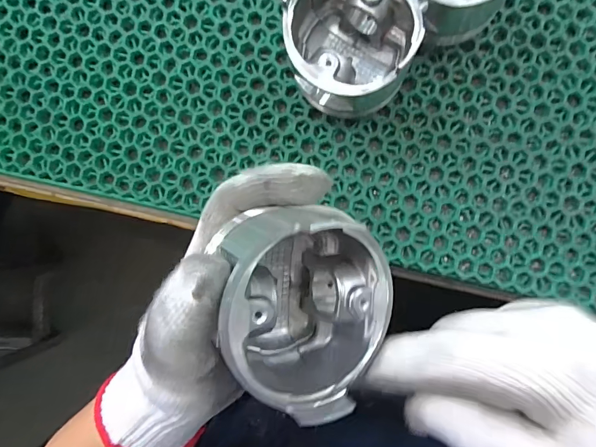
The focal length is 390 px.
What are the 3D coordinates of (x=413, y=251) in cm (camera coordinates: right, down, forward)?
(7.2, 1.8, 24.4)

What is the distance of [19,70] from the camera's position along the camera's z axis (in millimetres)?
271

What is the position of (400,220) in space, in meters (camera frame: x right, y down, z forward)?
(0.065, -0.002, 0.247)

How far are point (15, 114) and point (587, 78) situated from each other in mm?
368

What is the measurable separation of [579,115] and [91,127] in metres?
0.312

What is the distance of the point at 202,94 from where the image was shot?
0.260 metres

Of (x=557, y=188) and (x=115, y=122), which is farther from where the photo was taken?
(x=115, y=122)

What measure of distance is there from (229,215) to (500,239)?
0.552 ft

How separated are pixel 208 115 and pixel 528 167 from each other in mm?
205

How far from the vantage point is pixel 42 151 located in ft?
0.876

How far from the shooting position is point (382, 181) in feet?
0.813

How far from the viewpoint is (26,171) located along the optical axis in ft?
0.888

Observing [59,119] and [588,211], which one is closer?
[588,211]

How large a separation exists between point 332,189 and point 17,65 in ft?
0.747

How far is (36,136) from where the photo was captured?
267mm

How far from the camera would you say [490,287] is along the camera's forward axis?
23.9 cm

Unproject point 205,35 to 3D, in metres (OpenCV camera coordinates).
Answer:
(-0.060, -0.124, 0.260)

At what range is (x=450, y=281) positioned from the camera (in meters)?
0.246

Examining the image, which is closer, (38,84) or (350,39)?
(350,39)

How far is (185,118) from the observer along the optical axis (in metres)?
0.261

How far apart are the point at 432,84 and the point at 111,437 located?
0.867 feet
